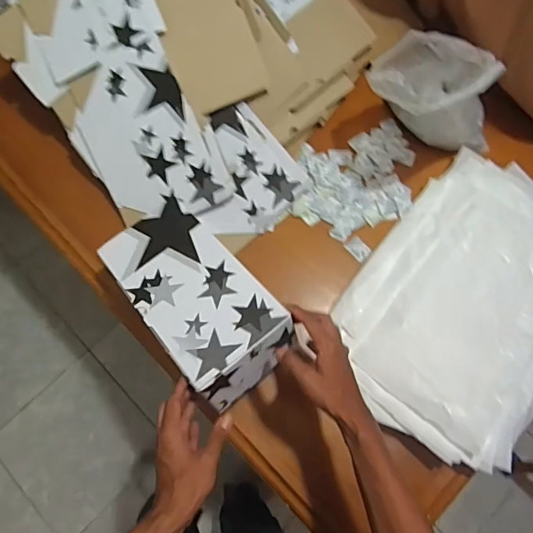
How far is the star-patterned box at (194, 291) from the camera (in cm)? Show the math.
Edge pixels: (135, 222), (263, 378)
True size: about 28.3 cm
Apparent size = sqrt((263 - 135)^2 + (378 - 222)^2) = 202 px
Focal length: about 460 px
Distance = focal length * true size / apparent size = 460 * 28.3 / 202 = 64.4 cm
